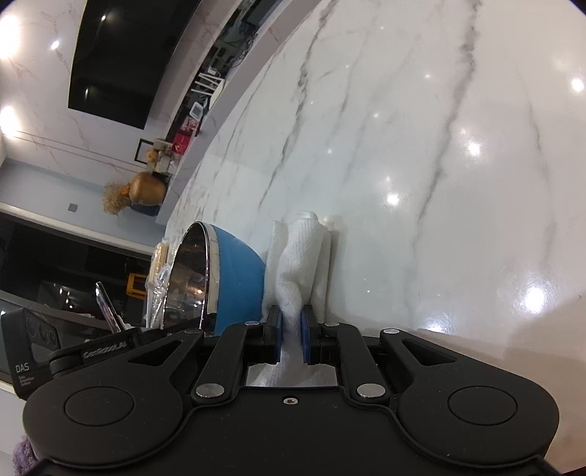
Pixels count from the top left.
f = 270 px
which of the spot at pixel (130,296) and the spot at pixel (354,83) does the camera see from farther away the spot at pixel (130,296)
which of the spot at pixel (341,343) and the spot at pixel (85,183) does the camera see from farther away the spot at pixel (85,183)
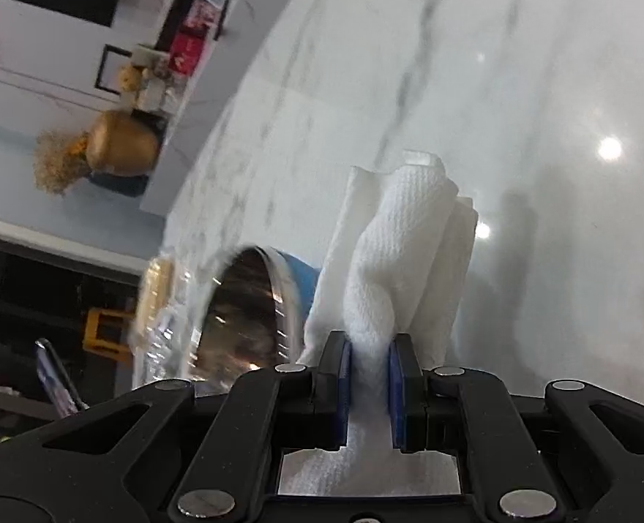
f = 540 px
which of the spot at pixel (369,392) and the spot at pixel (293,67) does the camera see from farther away the spot at pixel (293,67)
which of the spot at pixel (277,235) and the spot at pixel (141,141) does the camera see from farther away the spot at pixel (141,141)
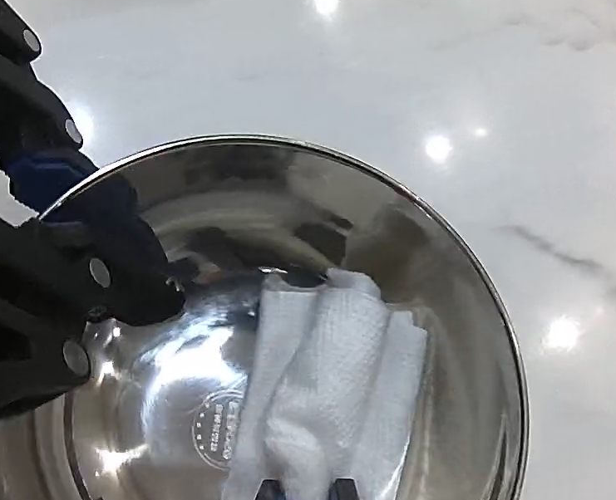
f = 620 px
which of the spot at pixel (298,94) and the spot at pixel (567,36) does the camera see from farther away the spot at pixel (567,36)
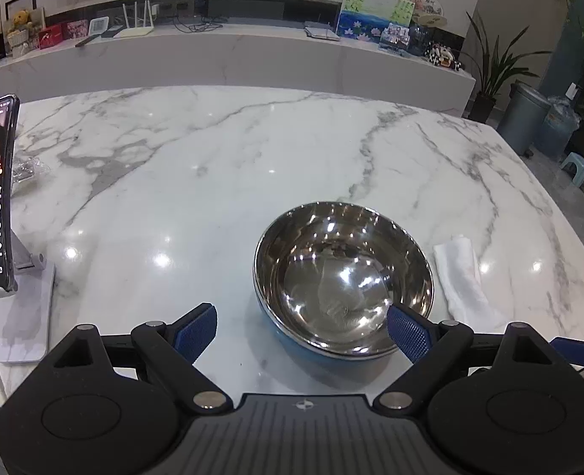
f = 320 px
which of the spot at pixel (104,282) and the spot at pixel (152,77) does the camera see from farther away the spot at pixel (152,77)
